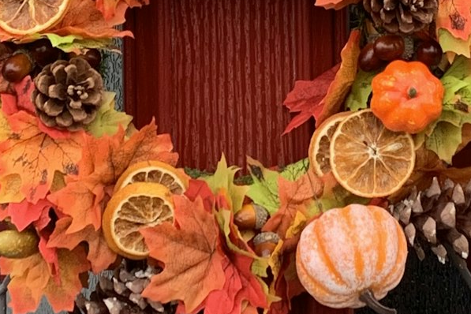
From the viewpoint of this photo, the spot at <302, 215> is 992mm away.
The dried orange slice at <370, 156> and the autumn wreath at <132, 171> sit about 186mm from each other.
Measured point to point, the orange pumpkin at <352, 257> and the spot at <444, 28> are 192mm apart.
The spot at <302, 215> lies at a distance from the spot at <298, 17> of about 183mm.
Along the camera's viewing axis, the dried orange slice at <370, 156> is 987mm out.
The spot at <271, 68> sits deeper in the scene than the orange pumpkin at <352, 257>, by 145mm.
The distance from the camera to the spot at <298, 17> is 1085mm.
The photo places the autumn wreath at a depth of 986mm.
